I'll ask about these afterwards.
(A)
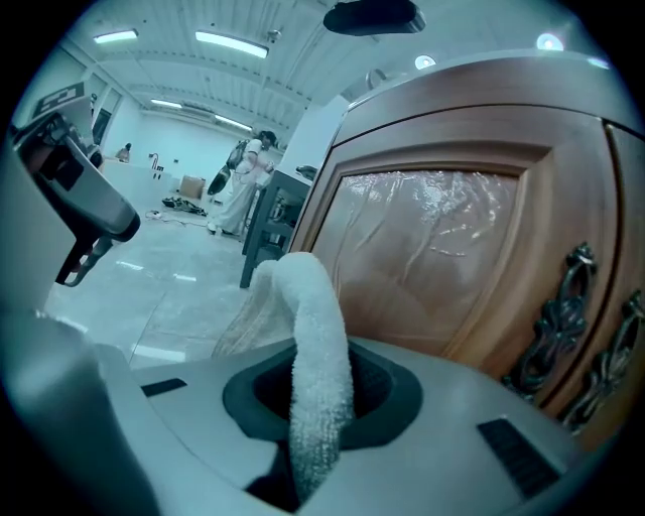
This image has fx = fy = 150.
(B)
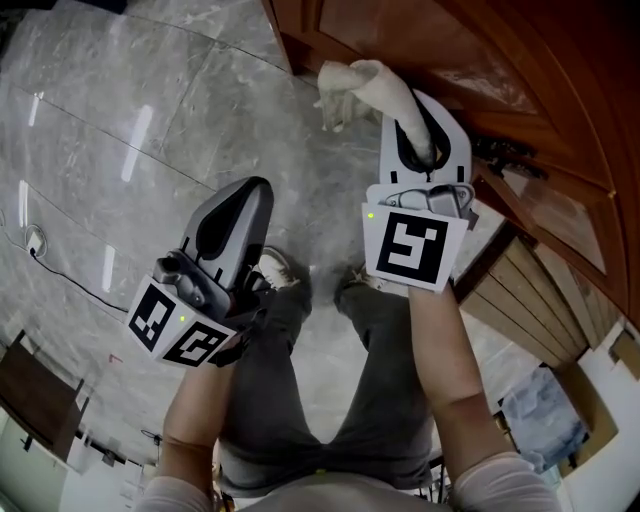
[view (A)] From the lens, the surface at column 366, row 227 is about 12.8 cm away.
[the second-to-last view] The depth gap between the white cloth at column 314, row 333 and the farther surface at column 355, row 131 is 9.2 cm.
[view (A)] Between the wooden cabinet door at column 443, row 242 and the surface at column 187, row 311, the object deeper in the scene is the surface at column 187, row 311.
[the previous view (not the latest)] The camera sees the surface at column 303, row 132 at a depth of 232.7 cm.
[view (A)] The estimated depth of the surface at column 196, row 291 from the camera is 71.0 cm.
